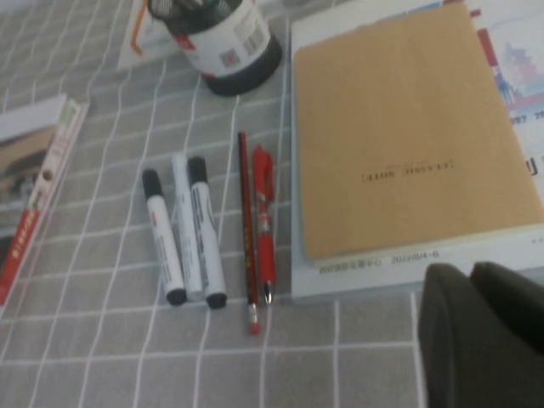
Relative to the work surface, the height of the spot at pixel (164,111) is zero inches.
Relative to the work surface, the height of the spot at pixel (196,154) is zero inches.
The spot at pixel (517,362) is nine inches above the work surface.
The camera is twelve inches above the work surface.
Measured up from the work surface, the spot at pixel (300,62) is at one inch.
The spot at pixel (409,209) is one inch above the work surface.
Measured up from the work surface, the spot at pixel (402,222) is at one inch.
